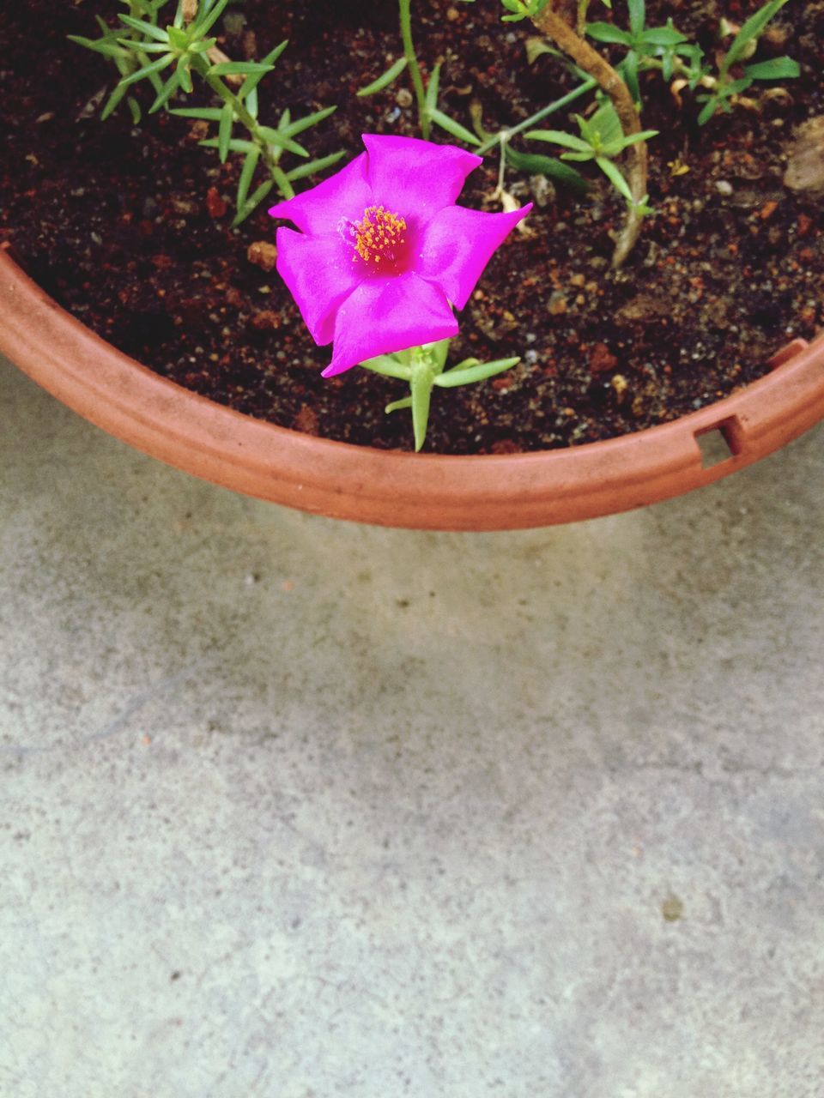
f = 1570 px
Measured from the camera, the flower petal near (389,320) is 26.3 cm away.
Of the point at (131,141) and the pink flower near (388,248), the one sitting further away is the point at (131,141).
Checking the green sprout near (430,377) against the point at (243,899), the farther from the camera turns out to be the point at (243,899).
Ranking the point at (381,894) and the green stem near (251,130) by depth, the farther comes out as the point at (381,894).
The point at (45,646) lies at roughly 38.2 cm from the camera.
